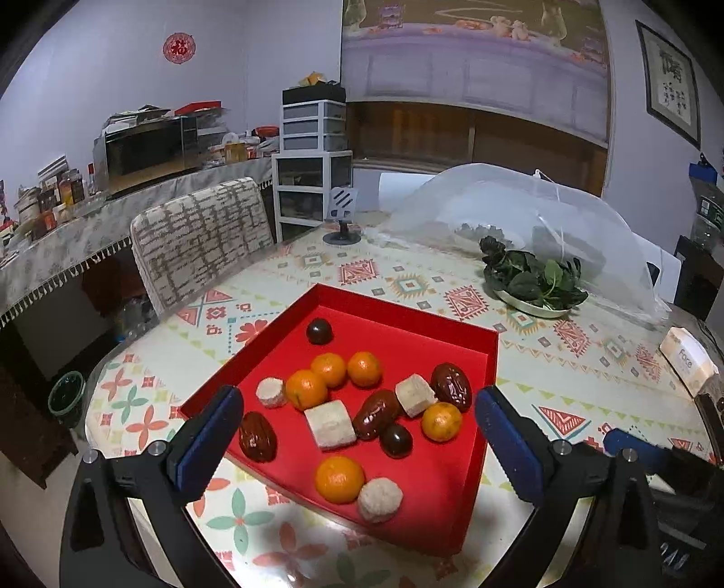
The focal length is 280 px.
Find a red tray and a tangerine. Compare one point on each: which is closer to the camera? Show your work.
Red tray: at (438, 478), depth: about 18.0 cm
Tangerine: at (363, 366), depth: about 24.5 cm
Depths: 18.0 < 24.5
Closer: red tray
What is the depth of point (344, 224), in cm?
58.4
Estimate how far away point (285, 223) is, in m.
1.626
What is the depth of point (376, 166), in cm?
149.8
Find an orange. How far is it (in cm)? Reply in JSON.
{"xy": [305, 388], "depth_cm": 21.8}
